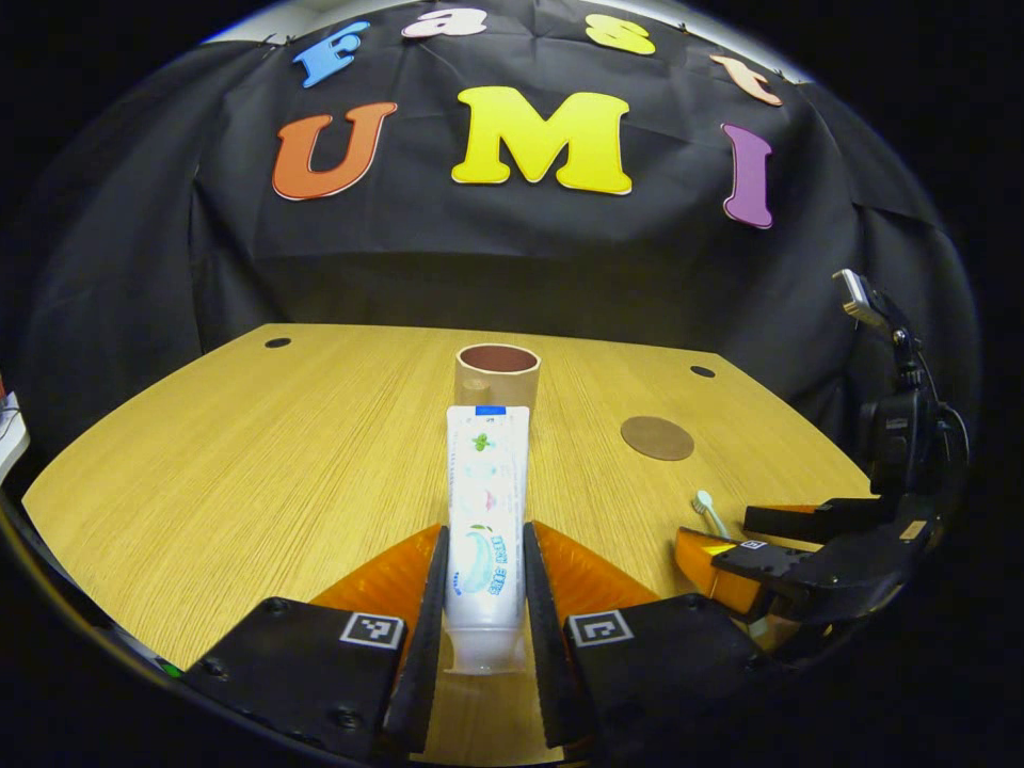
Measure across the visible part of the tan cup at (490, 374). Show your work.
Real span: about 6.8 cm
Edge pixels: (456, 373), (539, 376)
Span in pixels = sqrt((539 - 456)^2 + (376 - 373)^2) = 83 px
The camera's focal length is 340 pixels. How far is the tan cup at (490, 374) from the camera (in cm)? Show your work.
Distance from the camera = focal length * real span / span in pixels = 340 * 6.8 / 83 = 27.9 cm
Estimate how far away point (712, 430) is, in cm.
36.5
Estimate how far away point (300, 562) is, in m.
0.180
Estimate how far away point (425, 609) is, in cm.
8.3
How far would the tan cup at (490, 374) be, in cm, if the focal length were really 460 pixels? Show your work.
Distance from the camera = focal length * real span / span in pixels = 460 * 6.8 / 83 = 37.7 cm
